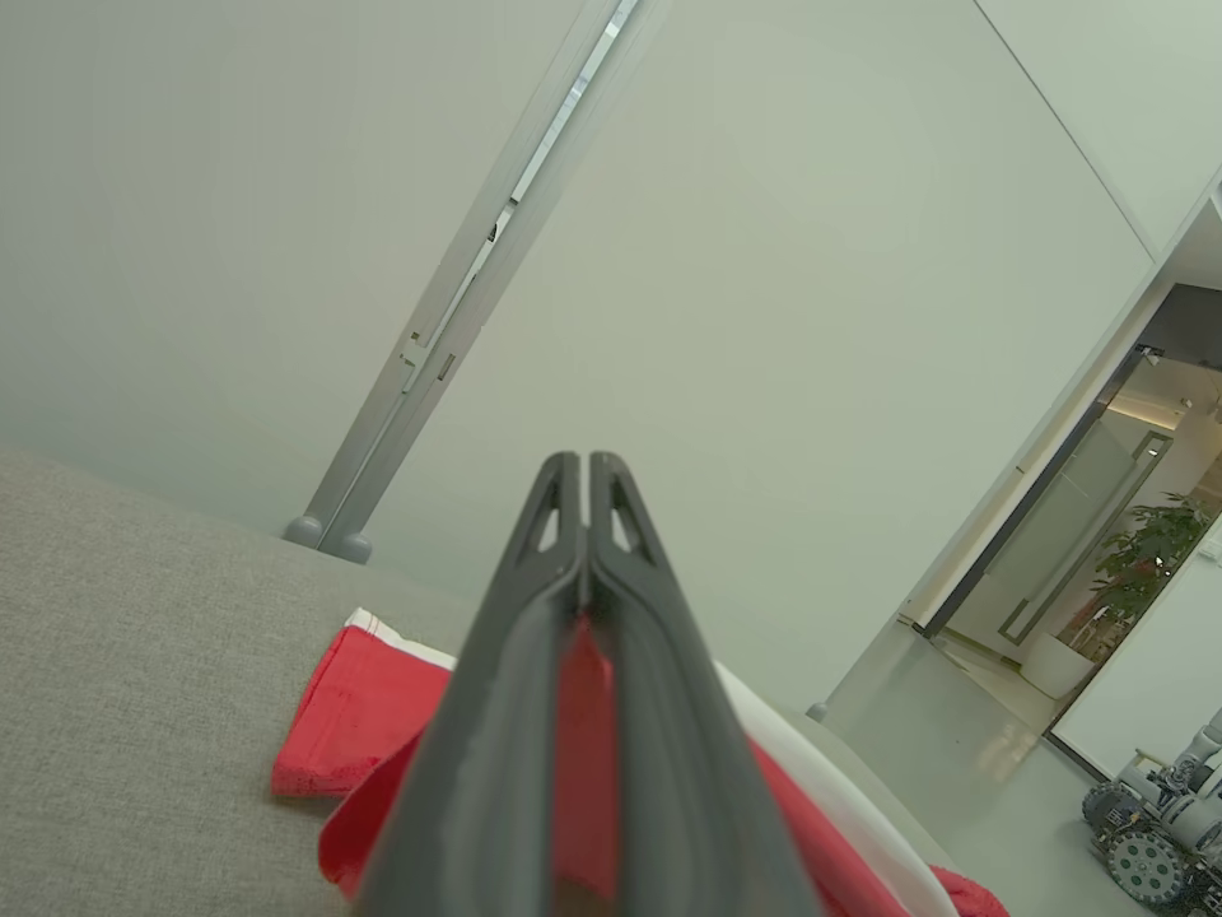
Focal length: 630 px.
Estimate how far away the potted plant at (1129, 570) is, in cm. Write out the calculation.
Physical size ~ 143.8 cm
Edges: (1039, 688), (1187, 496)
Size in pixels = sqrt((1187 - 1039)**2 + (688 - 496)**2) = 242 px
Depth = focal length * physical size / size in pixels = 630 * 143.8 / 242 = 374.4 cm
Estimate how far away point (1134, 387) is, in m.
3.929
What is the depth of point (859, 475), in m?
1.011
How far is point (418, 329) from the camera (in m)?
0.723
